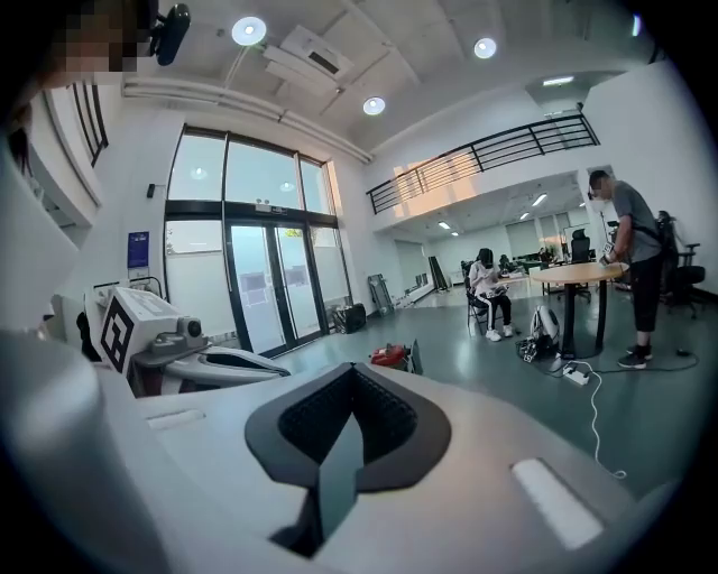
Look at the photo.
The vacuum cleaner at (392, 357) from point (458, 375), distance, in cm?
Roughly 76.7 cm.
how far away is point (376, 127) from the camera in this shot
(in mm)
Roughly 4250 mm.
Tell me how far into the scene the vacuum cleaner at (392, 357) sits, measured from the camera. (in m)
Roughly 1.245 m.
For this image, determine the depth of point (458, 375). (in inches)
Roughly 53.2 in.
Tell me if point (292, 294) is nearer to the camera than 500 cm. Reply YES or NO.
YES.
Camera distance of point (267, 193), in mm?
Roughly 2970 mm.
